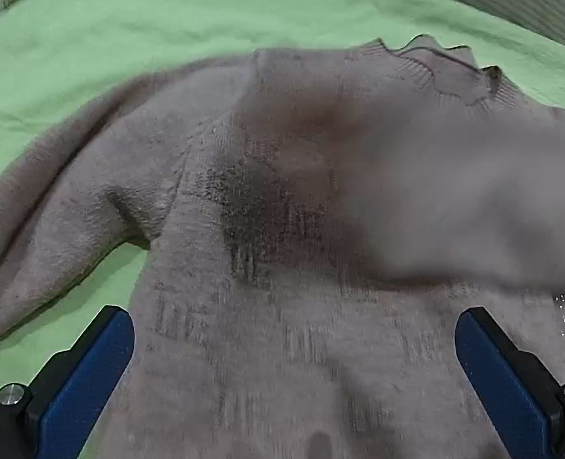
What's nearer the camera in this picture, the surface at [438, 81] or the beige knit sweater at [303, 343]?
The nearer one is the beige knit sweater at [303, 343].

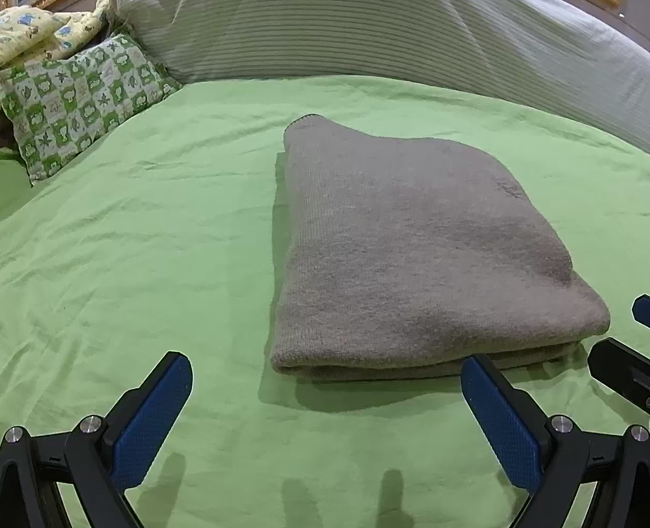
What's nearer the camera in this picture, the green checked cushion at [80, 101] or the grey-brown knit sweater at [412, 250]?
The nearer one is the grey-brown knit sweater.

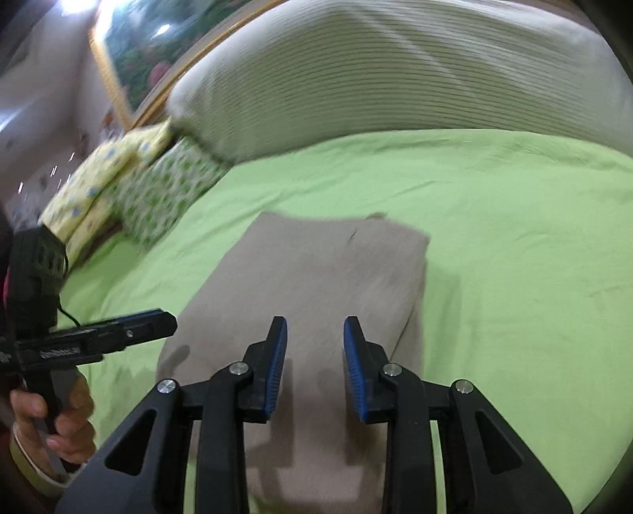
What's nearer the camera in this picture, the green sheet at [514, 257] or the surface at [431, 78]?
The nearer one is the green sheet at [514, 257].

